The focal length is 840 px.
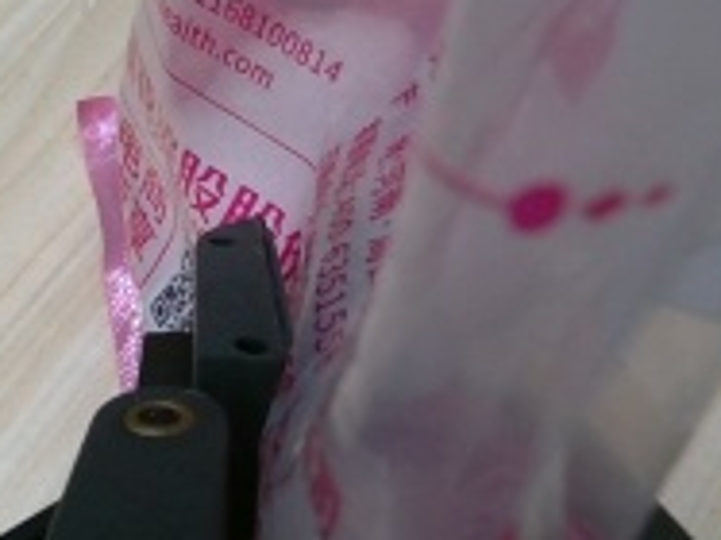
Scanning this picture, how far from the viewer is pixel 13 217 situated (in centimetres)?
16.9

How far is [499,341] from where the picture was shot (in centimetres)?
6.4

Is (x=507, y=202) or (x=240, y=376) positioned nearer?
(x=507, y=202)

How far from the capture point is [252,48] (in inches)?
4.69

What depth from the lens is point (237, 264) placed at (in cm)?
10.2

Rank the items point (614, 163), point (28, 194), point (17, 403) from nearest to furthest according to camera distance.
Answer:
point (614, 163) < point (17, 403) < point (28, 194)

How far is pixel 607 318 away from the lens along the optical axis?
64 millimetres

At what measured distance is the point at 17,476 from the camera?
0.14m

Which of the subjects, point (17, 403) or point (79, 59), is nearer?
point (17, 403)

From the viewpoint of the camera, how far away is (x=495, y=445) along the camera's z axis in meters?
0.06

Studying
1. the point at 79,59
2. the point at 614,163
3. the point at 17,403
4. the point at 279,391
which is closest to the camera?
the point at 614,163

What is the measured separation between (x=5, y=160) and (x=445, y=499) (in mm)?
148

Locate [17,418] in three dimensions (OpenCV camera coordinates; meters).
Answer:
(-0.062, 0.027, 0.145)

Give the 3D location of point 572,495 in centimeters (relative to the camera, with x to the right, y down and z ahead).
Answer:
(1.5, 1.7, 6.4)

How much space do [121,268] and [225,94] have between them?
1.94 inches

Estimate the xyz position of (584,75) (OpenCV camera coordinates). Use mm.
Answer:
(15, -14, 62)

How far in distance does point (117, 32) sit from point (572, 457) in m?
0.17

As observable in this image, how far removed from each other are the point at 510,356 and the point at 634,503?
15 mm

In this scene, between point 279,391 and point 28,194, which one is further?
point 28,194

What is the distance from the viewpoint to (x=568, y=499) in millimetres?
64

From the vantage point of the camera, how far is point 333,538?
0.224ft
